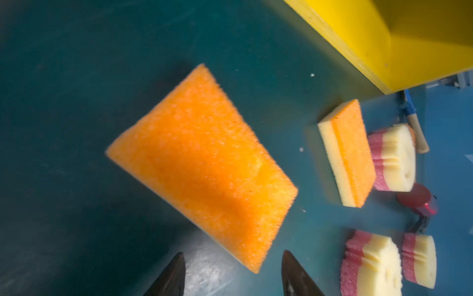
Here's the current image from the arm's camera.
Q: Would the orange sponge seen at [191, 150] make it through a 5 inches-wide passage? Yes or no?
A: yes
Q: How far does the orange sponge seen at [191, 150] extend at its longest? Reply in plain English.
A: Estimated 4.4 inches.
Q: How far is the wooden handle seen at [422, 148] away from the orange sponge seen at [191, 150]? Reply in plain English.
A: ~21.5 inches
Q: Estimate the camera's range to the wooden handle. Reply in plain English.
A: About 15.1 inches.
